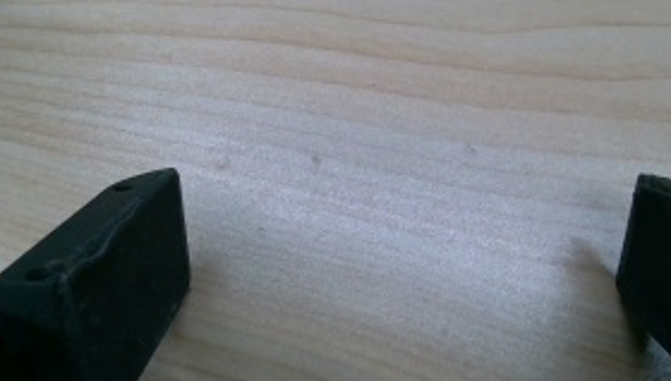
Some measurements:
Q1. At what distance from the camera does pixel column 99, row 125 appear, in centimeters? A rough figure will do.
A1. 12

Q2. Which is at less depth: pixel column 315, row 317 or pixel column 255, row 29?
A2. pixel column 315, row 317

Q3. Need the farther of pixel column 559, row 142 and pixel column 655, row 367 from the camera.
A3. pixel column 559, row 142

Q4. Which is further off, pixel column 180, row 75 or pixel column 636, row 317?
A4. pixel column 180, row 75

